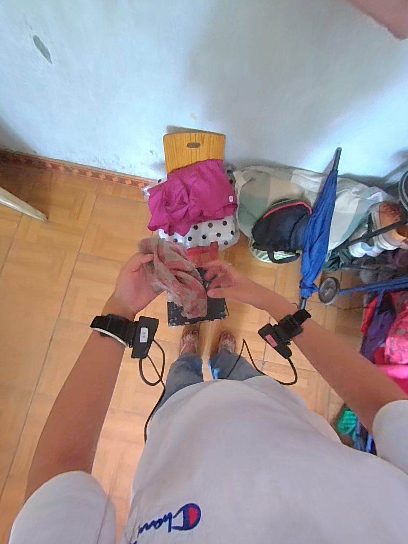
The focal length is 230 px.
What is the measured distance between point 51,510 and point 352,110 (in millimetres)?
1095

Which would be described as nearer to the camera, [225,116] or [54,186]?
[225,116]

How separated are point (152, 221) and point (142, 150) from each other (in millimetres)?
371

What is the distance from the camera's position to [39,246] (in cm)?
135.4

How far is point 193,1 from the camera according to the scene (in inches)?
21.73

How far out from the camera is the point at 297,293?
132.1cm

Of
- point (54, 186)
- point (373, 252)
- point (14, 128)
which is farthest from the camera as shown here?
point (54, 186)

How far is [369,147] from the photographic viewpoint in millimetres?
818

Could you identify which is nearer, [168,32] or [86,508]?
[86,508]

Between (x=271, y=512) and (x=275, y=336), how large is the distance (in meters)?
0.281

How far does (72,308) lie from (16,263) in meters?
0.428

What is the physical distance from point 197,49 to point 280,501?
93.3cm

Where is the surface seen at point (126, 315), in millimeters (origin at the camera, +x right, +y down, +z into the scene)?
(-133, 75, 392)

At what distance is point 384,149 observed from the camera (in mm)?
813

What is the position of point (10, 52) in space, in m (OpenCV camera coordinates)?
(-0.626, -0.711, 0.744)

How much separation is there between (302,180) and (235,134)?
346 mm

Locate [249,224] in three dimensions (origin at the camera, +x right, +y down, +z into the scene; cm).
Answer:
(21.6, -22.4, 108.1)

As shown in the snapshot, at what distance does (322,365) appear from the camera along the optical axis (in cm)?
38.4

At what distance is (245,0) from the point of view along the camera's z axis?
0.548m

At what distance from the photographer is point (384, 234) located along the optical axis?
905 mm

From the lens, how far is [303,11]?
54.1 cm

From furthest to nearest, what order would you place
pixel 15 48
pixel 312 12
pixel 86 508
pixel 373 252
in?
pixel 373 252 > pixel 15 48 > pixel 312 12 > pixel 86 508
